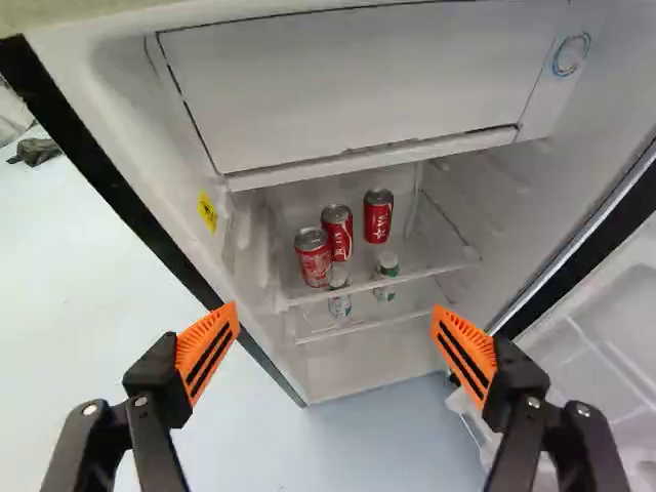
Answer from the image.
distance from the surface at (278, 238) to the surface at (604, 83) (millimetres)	538
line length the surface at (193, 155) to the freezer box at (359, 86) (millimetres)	156
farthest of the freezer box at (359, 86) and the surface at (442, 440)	surface at (442, 440)
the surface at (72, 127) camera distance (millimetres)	123
